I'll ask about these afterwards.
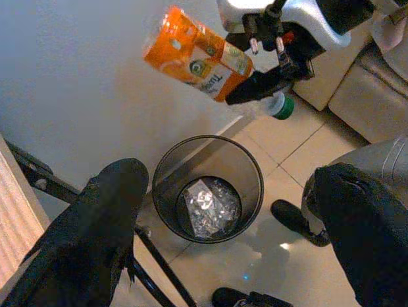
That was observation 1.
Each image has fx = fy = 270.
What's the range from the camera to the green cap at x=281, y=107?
About 29.0 centimeters.

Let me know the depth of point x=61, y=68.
Somewhere near 33.6 centimeters.

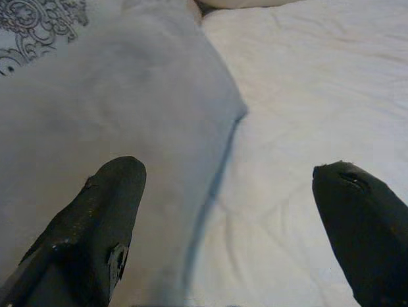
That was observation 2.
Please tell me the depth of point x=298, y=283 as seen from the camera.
About 27.2 centimeters from the camera.

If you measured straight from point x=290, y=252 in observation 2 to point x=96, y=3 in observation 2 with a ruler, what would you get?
It's about 46.2 centimeters.

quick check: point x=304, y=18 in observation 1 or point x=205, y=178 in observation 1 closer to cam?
Point x=304, y=18 in observation 1.

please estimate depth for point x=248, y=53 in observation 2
The camera is 67.3 centimeters from point x=248, y=53 in observation 2.

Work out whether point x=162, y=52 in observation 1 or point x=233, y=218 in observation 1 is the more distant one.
Point x=233, y=218 in observation 1 is more distant.

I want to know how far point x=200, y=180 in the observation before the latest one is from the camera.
Maybe 82.6 centimeters.

